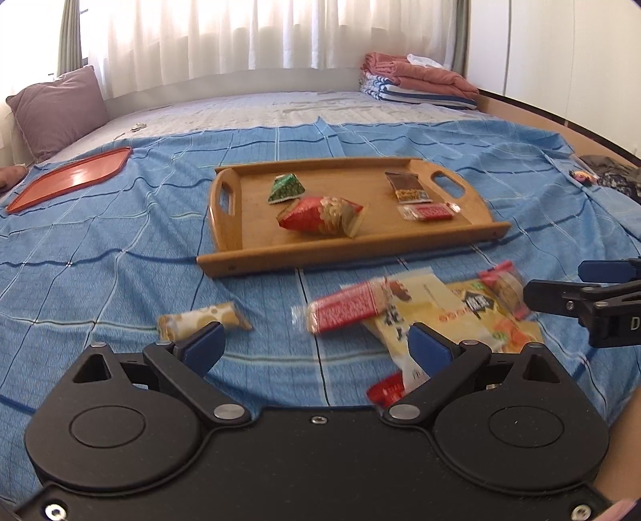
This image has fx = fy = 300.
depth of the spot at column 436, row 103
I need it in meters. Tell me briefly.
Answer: The spot at column 436, row 103 sits 1.3 m from the camera.
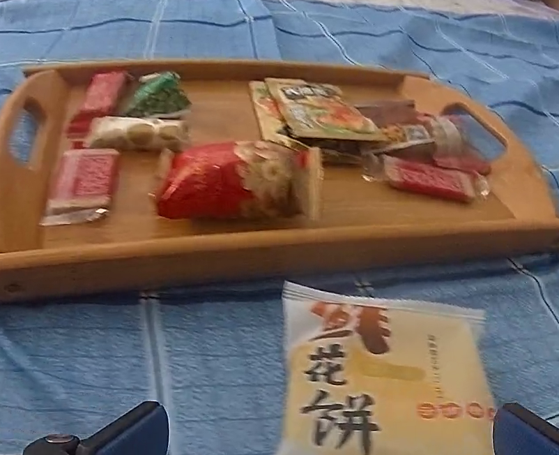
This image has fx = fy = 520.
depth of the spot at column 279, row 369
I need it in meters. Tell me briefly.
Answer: The spot at column 279, row 369 sits 0.2 m from the camera.
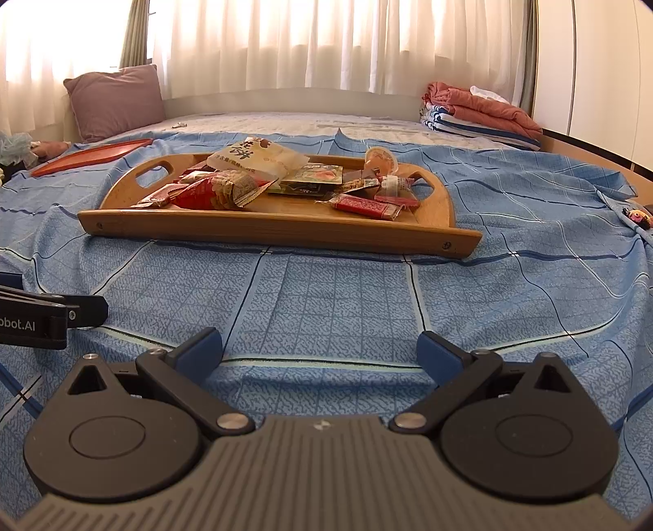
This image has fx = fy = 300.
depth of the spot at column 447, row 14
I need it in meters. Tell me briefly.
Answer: The spot at column 447, row 14 sits 1.1 m from the camera.
